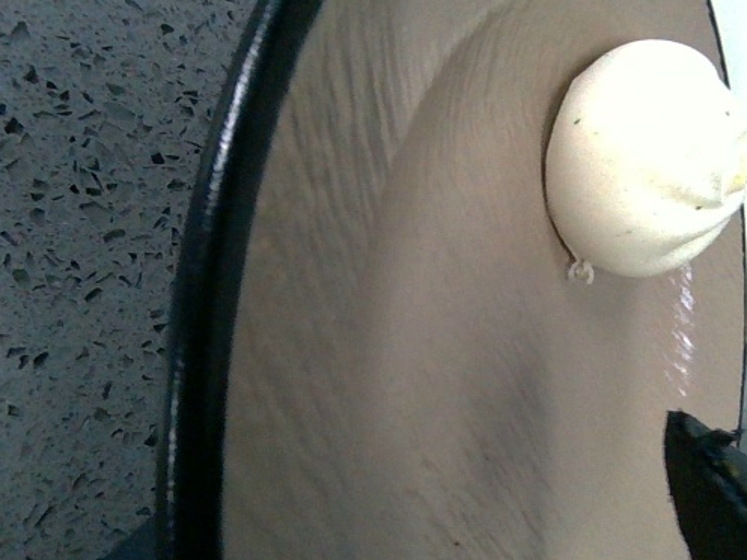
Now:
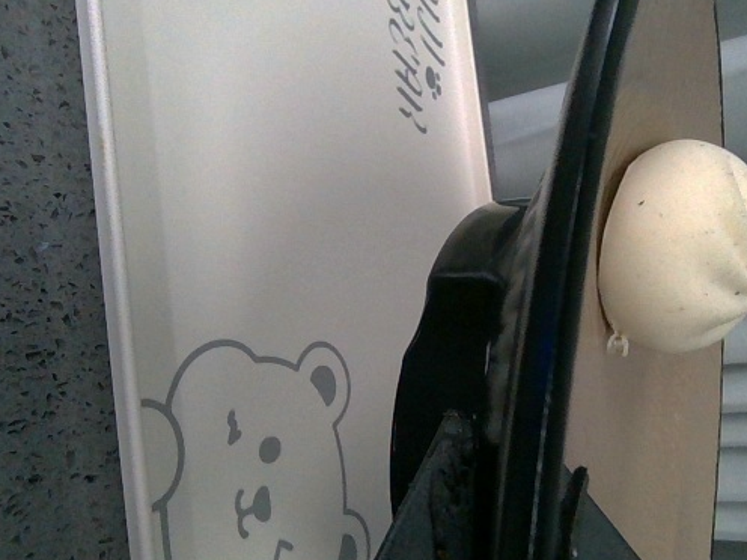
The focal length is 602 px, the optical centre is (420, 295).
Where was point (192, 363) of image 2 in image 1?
hidden
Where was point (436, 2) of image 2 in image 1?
out of view
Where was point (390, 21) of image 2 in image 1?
out of view
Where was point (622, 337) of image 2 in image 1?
moved
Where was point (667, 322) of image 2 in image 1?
moved
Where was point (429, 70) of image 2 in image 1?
out of view
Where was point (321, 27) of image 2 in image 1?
out of view
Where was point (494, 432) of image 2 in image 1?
on the gripper
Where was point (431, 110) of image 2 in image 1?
out of view
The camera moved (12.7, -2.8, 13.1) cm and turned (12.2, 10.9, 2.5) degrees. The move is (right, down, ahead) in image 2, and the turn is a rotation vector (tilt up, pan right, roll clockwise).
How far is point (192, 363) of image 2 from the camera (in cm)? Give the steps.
Same point in image 1: hidden, so can't triangulate
Depth ≈ 18.0 cm
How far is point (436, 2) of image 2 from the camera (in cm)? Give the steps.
Same point in image 1: out of view, so can't triangulate
Depth ≈ 40.3 cm
